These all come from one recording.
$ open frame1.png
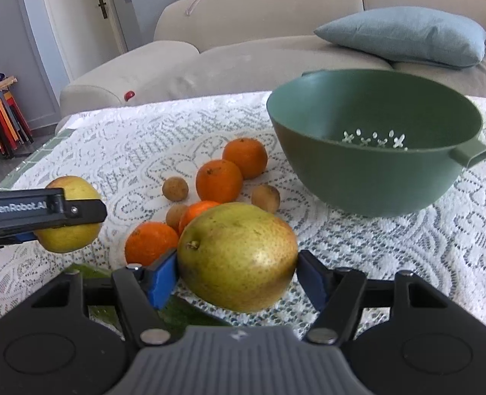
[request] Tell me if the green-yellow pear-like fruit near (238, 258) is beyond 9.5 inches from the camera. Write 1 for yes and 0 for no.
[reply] 0
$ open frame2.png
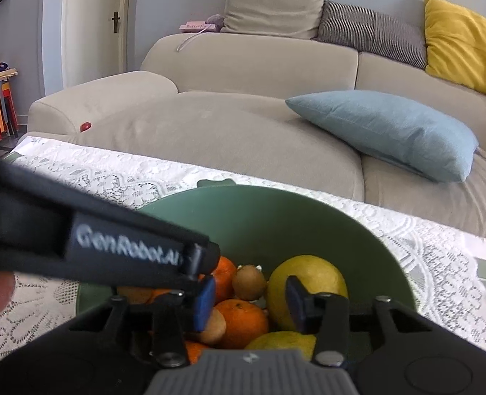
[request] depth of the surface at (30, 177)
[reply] Approx. 1.5 inches
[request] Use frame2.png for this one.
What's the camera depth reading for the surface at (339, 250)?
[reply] Approx. 7.8 inches
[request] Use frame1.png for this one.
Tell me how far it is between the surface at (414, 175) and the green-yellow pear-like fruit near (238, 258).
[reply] Approx. 4.9 inches
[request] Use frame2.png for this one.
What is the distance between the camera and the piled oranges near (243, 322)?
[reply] Approx. 6.4 inches
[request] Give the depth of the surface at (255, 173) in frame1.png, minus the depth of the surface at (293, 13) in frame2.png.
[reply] -26.7 inches
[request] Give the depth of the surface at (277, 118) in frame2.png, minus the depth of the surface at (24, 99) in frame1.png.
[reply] -51.5 inches
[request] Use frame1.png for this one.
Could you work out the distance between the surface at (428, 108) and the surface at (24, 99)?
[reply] Approx. 116.3 inches
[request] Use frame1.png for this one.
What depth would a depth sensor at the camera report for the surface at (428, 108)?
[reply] Approx. 9.7 inches
